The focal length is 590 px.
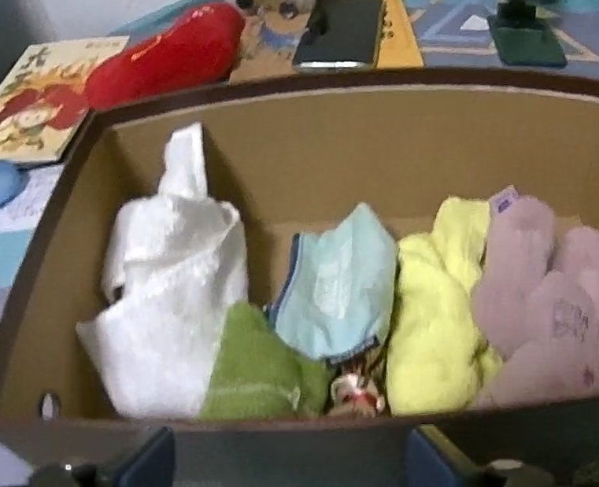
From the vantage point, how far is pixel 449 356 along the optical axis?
0.927ft

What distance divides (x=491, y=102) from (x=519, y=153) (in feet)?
0.135

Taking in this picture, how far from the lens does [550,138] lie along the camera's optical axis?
0.345m

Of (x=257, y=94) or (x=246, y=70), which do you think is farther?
(x=246, y=70)

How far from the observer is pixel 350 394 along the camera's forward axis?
289 millimetres

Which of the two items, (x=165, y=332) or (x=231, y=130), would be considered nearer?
(x=165, y=332)

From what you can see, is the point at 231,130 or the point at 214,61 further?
the point at 214,61

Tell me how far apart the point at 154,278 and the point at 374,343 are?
0.118m

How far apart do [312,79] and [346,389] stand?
0.180 meters

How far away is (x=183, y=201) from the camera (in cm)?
31.0

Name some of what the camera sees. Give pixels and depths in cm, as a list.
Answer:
- brown cardboard box [35,276]: 26.9 cm
- pink plush [554,315]: 27.1 cm
- light blue cloth [342,284]: 31.2 cm
- white towel [176,284]: 30.2 cm
- red plush [168,56]: 52.6 cm
- green cloth [255,370]: 28.2 cm

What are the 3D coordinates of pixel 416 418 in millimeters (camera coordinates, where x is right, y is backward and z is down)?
(39, -186, 58)

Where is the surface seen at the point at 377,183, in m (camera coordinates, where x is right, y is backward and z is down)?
(0.051, -0.382, -0.039)

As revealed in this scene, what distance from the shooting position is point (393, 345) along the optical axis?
0.981 ft

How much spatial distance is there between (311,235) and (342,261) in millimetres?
55

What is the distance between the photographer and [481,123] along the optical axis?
34.8 centimetres

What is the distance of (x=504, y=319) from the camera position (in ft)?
0.909

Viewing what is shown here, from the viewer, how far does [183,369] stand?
296 mm
